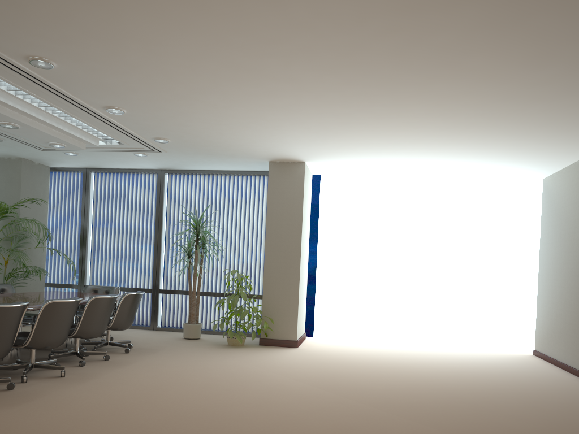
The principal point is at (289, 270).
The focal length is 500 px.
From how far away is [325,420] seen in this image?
4.29 m

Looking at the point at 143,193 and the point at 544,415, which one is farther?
the point at 143,193

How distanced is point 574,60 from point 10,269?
895cm

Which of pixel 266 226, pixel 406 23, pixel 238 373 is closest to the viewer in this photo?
pixel 406 23

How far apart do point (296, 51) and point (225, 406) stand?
313 centimetres

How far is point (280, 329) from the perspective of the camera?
8.18m

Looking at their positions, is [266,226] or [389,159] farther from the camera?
[266,226]

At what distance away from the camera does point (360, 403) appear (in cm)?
491

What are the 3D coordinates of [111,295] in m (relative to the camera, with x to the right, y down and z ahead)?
(-2.21, 0.32, 6.16)

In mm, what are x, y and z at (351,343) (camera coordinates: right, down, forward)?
(1113, 1318, 8961)

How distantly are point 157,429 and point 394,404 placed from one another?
7.58 ft

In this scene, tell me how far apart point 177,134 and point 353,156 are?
2635 millimetres

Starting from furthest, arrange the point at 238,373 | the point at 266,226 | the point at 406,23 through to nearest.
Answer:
the point at 266,226 → the point at 238,373 → the point at 406,23

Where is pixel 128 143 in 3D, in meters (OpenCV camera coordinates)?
(-2.40, -1.89, 7.43)

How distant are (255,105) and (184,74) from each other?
1.00 m

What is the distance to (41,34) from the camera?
3.92 m

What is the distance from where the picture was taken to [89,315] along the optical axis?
598cm

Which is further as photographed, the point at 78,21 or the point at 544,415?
the point at 544,415

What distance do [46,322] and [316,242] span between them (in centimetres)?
3051

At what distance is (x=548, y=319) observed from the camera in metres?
8.02

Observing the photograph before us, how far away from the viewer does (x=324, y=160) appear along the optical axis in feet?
26.0

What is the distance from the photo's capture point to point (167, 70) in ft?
14.9

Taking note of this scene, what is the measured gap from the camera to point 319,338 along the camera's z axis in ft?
30.7
